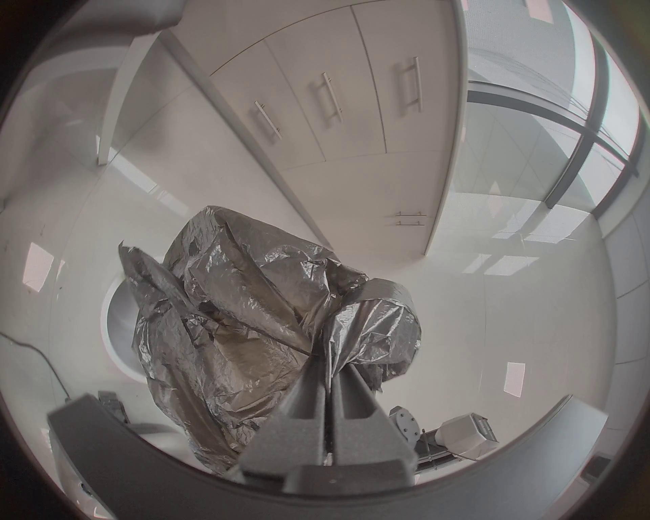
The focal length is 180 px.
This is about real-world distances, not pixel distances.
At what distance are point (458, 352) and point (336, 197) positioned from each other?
3.597 ft

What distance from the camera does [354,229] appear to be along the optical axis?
3.342 feet

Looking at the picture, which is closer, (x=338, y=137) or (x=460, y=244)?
(x=338, y=137)

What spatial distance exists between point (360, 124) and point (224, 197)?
1.752ft

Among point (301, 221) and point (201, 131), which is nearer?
point (201, 131)

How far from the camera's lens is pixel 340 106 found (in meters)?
0.40

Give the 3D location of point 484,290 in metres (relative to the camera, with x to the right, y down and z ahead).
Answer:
(1.004, 0.189, 0.856)

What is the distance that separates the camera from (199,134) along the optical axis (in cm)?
43.8

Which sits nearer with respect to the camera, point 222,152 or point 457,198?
point 222,152

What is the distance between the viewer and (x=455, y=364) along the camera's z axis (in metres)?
0.77

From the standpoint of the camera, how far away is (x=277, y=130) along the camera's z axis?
0.50 m

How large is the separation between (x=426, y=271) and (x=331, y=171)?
870mm

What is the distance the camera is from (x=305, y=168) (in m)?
0.65

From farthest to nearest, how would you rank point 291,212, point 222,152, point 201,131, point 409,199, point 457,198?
point 457,198 → point 291,212 → point 409,199 → point 222,152 → point 201,131

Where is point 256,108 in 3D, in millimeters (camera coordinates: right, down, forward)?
(-220, -486, 429)

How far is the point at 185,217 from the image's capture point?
1.484ft

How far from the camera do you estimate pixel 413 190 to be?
0.64 m

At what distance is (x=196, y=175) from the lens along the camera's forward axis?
0.47 m

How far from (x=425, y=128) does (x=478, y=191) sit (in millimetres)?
1165

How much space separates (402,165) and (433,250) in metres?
0.77

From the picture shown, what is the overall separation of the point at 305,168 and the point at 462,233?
115.0 cm

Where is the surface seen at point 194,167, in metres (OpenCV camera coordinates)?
(-0.429, -0.308, 0.450)

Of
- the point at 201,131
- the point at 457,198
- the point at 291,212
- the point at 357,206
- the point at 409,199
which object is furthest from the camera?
the point at 457,198
